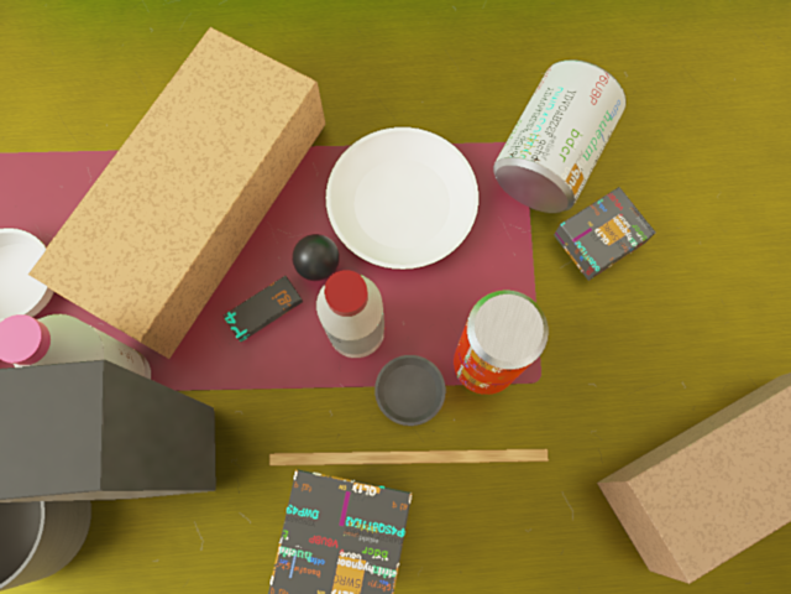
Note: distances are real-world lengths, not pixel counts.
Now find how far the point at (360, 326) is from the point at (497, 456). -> 0.16 m
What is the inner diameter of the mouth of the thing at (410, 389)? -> 0.05 m
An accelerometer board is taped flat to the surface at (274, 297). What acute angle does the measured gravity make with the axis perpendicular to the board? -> 0 degrees
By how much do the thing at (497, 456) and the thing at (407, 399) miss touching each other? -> 0.02 m
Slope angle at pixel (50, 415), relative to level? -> 0 degrees
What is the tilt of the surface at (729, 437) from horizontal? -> 0 degrees
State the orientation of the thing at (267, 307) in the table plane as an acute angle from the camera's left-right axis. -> 34 degrees
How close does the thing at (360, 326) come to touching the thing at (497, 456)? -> 0.08 m
